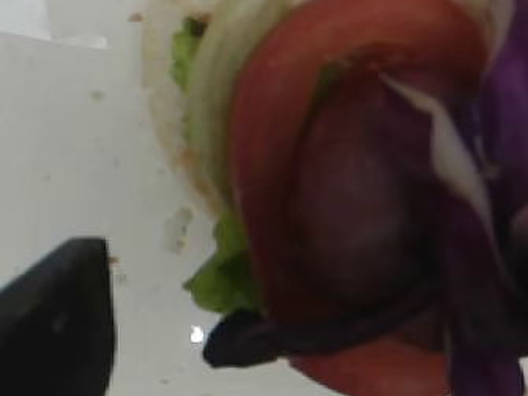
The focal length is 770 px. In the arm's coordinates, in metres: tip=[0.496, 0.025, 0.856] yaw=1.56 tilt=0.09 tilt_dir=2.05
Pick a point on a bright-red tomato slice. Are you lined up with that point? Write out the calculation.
Bright-red tomato slice: pixel (328, 85)
Spot straight below the gripper: (325, 229)
Error right in the picture: about 0.002 m
Error up in the picture: about 0.022 m
Picture right, in the arm's axes = (cos(yaw), sin(yaw)) = (cos(1.56), sin(1.56)) = (0.011, 1.000)
Picture up, in the arm's axes = (-sin(yaw), cos(yaw)) = (-1.000, 0.011)
Move = error right * picture right + error up * picture up = 0.002 * (0.011, 1.000) + 0.022 * (-1.000, 0.011) = (-0.022, 0.002) m
New position = tip + move = (0.496, 0.025) + (-0.022, 0.002) = (0.474, 0.027) m
Distance to move = sqrt((-0.022)^2 + 0.002^2) = 0.022 m
Lined up (within 0.02 m)? 0.022 >= 0.02, so no
